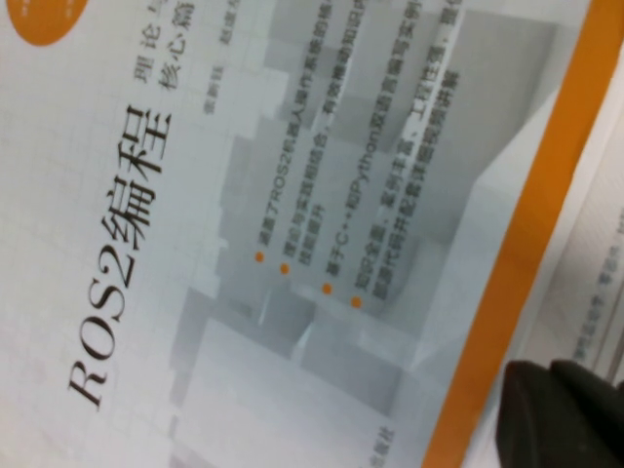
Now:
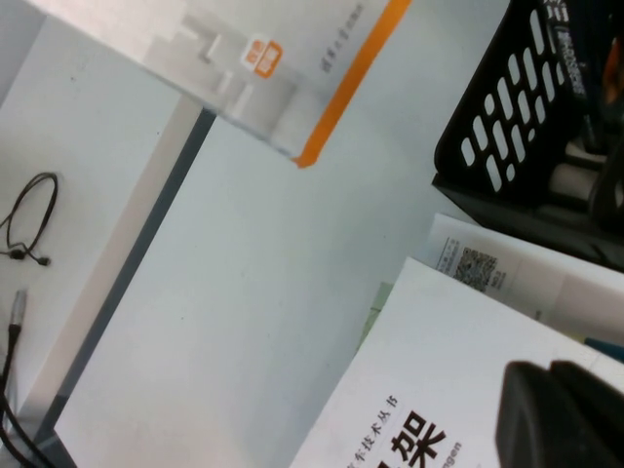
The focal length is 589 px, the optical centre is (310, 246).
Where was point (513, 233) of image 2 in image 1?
out of view
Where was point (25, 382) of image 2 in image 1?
out of view
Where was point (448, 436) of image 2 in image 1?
[154, 193]
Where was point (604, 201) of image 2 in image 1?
out of view
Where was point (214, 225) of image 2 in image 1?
out of view
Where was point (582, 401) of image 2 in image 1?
on the gripper
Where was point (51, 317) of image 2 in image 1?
out of view
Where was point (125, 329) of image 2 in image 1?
out of view
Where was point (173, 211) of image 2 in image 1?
out of view
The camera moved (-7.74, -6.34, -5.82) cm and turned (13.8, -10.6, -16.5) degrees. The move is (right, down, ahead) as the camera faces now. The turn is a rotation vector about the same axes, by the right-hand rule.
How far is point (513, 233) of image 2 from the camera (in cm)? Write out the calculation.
In image 1: out of view, so can't triangulate
Estimated depth ~ 32.1 cm
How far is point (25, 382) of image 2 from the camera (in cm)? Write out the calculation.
In image 1: out of view, so can't triangulate
Estimated depth ~ 71.9 cm
